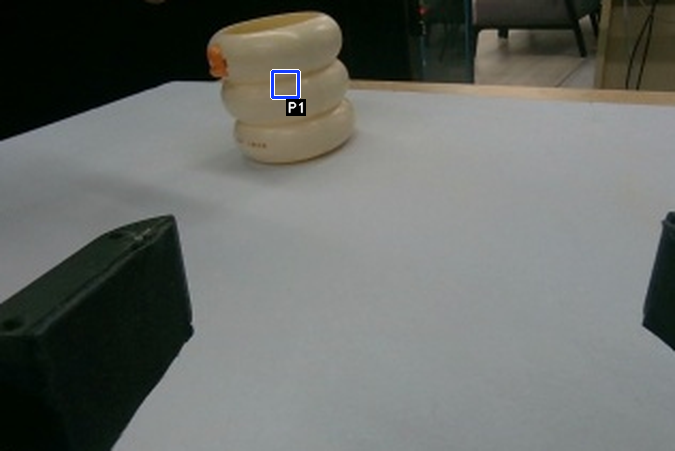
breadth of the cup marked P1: 9.9 centimetres
